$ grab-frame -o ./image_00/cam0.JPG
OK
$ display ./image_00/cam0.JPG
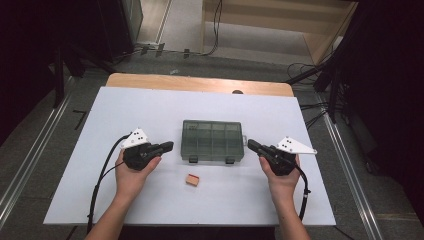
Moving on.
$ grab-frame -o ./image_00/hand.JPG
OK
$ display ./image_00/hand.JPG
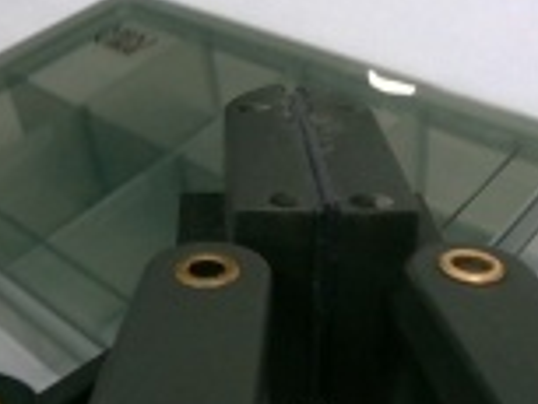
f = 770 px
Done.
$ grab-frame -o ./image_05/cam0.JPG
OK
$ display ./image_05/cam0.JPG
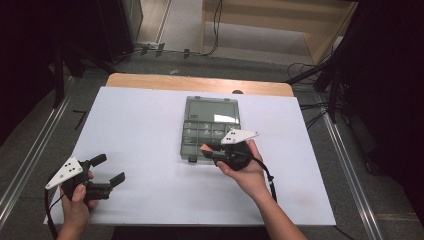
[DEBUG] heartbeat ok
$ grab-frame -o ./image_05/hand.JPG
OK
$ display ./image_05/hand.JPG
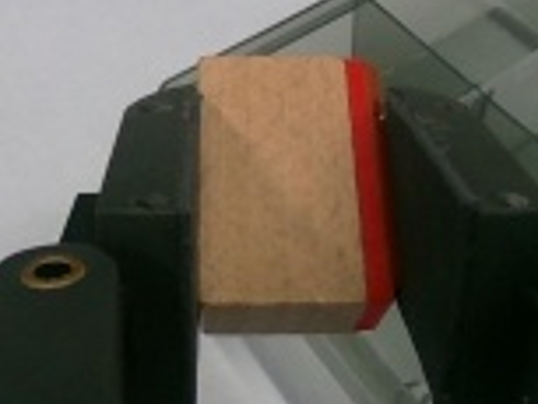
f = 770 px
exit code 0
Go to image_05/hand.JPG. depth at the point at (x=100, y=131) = 9.3 inches
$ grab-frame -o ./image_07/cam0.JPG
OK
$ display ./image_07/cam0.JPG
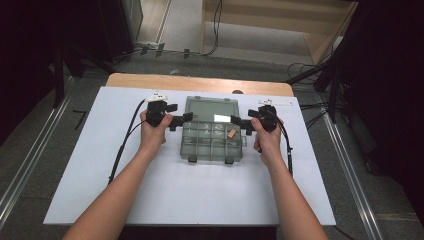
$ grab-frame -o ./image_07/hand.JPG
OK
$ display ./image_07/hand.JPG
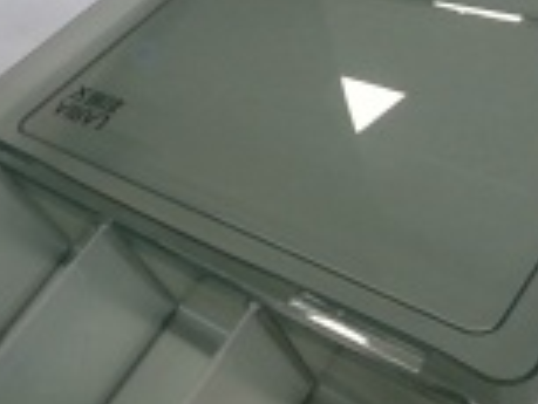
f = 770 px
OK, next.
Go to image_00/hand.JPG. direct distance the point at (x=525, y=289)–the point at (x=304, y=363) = 1.0 inches
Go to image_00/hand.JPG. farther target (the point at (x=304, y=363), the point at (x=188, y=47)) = The point at (x=188, y=47)
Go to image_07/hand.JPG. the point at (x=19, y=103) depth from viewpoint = 10.1 inches
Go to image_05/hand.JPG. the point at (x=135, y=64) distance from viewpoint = 9.9 inches
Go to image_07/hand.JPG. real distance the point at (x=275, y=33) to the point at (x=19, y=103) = 3.6 inches
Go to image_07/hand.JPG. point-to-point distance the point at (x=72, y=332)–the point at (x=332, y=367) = 2.6 inches
